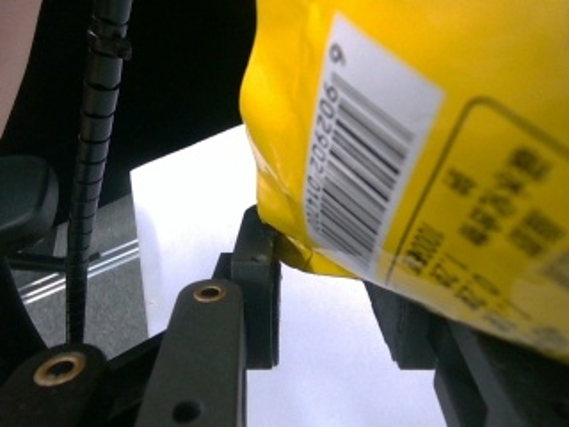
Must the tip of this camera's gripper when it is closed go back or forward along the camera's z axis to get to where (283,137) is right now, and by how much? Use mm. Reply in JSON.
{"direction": "back", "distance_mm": 42}

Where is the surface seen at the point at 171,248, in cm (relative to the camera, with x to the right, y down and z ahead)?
(-8.4, 2.6, 29.2)

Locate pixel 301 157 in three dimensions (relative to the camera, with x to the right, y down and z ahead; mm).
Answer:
(3, -10, 68)

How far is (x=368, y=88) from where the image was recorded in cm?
4.9

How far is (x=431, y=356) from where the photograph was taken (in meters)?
0.084

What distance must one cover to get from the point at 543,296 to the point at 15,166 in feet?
0.993

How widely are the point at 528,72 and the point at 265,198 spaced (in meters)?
0.057

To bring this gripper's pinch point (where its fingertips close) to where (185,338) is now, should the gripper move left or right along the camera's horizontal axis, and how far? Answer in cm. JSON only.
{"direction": "left", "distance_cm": 2.7}

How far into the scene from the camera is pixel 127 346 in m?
0.992

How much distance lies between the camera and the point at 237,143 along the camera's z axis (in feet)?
1.154

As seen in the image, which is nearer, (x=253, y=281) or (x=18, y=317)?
(x=253, y=281)

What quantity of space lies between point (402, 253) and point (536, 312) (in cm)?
2.5

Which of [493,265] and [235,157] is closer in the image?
[493,265]

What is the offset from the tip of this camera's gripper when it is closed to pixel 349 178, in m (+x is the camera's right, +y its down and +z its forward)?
(-0.001, -0.012, -0.052)

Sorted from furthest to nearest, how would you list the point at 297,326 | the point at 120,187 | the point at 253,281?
the point at 120,187
the point at 297,326
the point at 253,281

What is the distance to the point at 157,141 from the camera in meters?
1.051

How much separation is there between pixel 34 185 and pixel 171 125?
814mm

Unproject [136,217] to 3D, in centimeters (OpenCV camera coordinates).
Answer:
(-12.3, 0.4, 32.3)

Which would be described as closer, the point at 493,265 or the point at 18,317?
the point at 493,265

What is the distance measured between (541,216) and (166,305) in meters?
0.245

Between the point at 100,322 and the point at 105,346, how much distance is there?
0.254ft

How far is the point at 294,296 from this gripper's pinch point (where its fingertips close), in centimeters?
13.7

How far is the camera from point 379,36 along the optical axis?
4.4 centimetres

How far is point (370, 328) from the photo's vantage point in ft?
0.710

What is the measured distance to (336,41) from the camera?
0.049m

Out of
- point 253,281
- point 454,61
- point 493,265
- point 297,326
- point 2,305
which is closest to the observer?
point 454,61

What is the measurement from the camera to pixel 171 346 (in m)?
0.061
